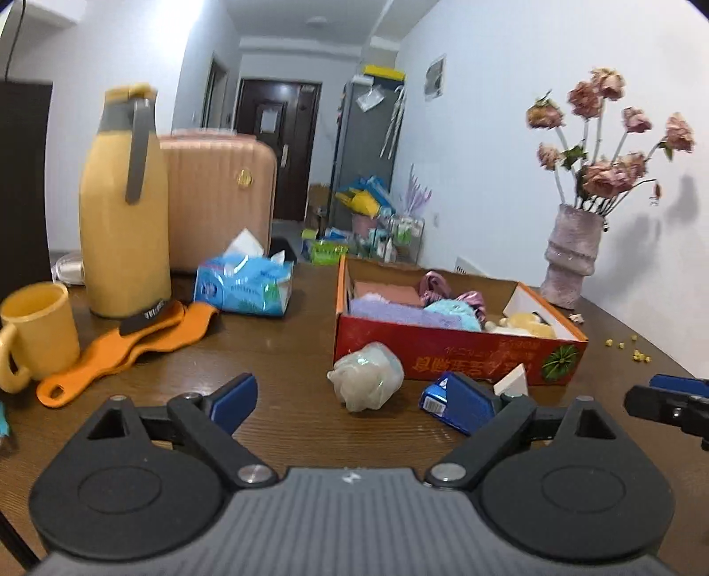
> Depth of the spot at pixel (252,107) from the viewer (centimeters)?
410.3 cm
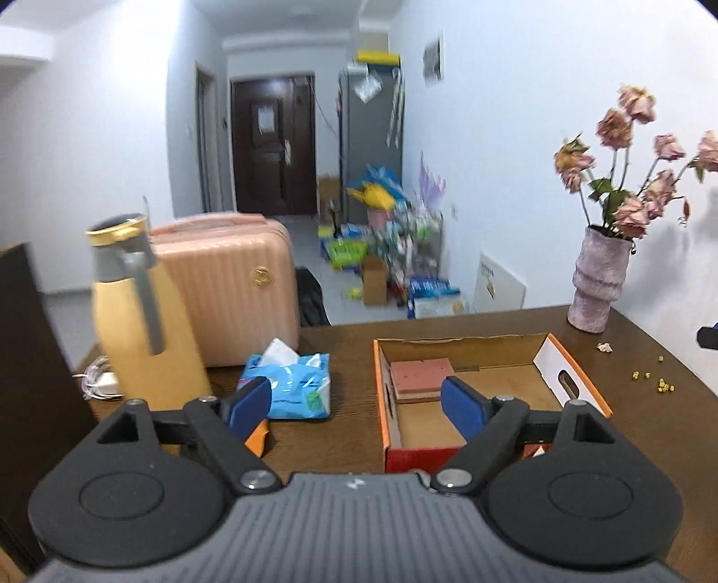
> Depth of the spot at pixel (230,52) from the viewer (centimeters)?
341.5 cm
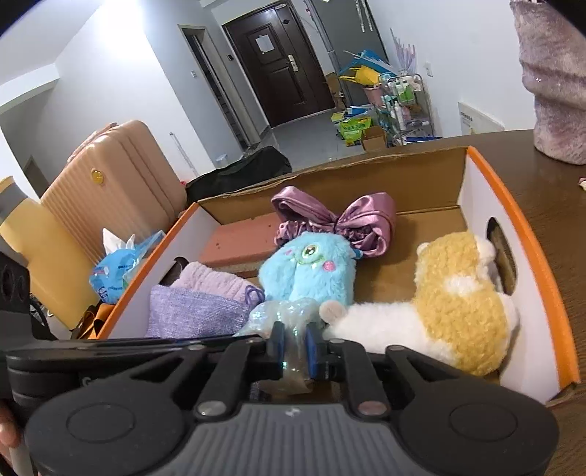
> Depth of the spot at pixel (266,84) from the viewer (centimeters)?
383.0 cm
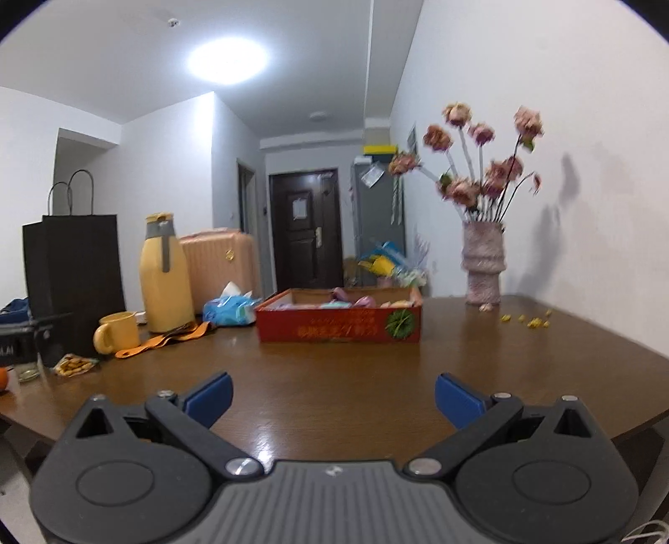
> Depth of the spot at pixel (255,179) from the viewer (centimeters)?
445.7 cm
